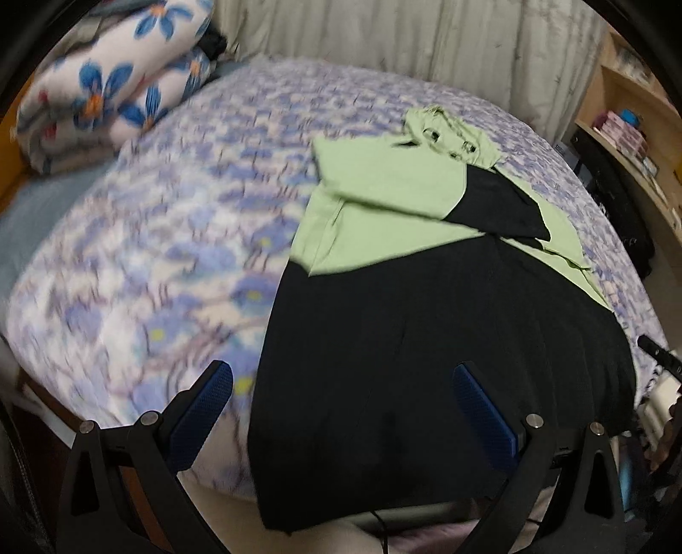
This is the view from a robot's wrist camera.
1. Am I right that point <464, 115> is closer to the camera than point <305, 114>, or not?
nope
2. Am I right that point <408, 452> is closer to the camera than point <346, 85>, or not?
yep
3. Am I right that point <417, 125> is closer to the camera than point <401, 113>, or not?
yep
